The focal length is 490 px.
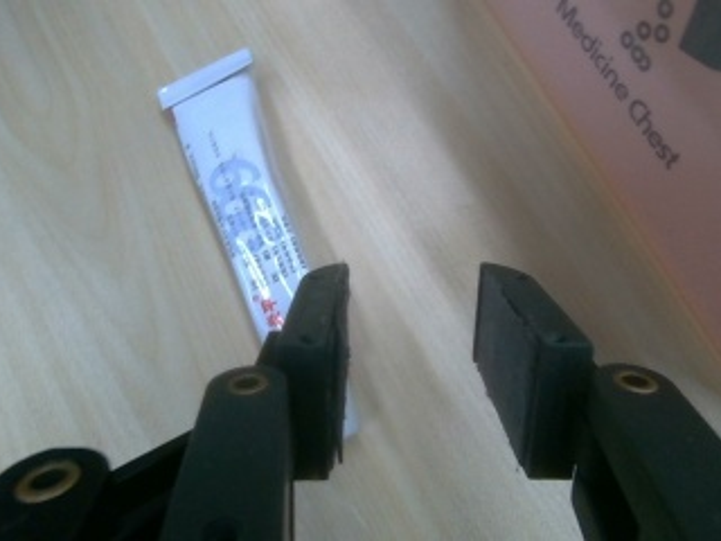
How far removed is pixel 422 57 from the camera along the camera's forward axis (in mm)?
177

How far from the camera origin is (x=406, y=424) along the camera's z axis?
0.150m

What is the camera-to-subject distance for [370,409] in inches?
5.96

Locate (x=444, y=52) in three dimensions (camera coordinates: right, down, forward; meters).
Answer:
(0.031, -0.079, 0.177)

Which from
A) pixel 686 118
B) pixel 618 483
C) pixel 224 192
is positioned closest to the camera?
pixel 618 483

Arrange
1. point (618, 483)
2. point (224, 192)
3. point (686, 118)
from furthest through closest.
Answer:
point (224, 192), point (686, 118), point (618, 483)

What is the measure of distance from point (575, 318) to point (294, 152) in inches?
4.29

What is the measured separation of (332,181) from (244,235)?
0.134 feet

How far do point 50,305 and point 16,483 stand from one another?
13.0 cm

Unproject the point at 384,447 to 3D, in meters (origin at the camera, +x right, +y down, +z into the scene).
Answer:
(0.007, 0.054, 0.148)

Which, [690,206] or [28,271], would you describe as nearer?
[690,206]

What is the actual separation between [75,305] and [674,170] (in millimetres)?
187

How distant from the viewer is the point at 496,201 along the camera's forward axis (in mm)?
163

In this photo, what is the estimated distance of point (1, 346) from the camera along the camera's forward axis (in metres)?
0.163

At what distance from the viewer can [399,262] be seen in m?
0.161

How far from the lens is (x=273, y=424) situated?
2.32 inches

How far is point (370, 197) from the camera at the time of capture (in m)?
0.166

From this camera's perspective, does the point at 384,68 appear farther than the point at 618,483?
Yes

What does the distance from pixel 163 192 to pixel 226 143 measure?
36 millimetres

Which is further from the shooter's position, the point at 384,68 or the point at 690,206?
the point at 384,68

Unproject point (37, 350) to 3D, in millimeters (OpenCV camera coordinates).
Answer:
(-107, 27, 162)

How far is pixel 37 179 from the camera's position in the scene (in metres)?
0.175

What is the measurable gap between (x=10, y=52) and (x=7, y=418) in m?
0.134
